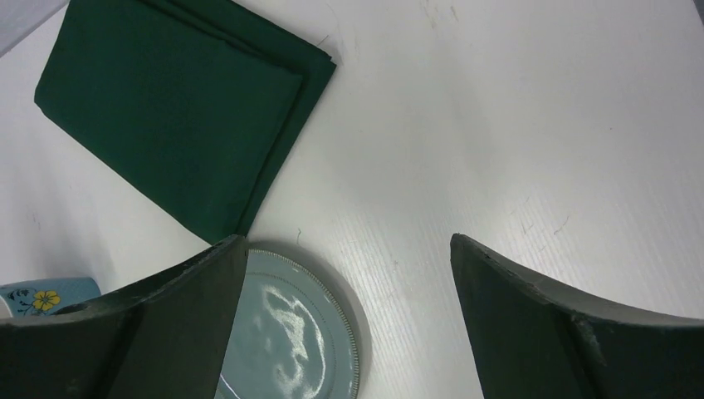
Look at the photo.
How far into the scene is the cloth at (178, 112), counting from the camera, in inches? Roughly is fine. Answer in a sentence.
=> The cloth at (178, 112) sits 16 in from the camera.
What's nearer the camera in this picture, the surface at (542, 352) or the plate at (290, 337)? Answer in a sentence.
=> Between the surface at (542, 352) and the plate at (290, 337), the one more in the foreground is the surface at (542, 352).
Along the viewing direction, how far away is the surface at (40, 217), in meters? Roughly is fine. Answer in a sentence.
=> The surface at (40, 217) lies at roughly 0.52 m from the camera.
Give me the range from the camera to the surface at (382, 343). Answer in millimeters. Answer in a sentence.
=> Looking through the camera, the surface at (382, 343) is about 351 mm away.
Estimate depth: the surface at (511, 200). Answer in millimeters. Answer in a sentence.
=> The distance between the lens and the surface at (511, 200) is 305 mm.
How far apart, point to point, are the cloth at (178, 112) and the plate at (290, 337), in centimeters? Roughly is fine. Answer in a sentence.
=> The vector from the cloth at (178, 112) to the plate at (290, 337) has a length of 28 cm.
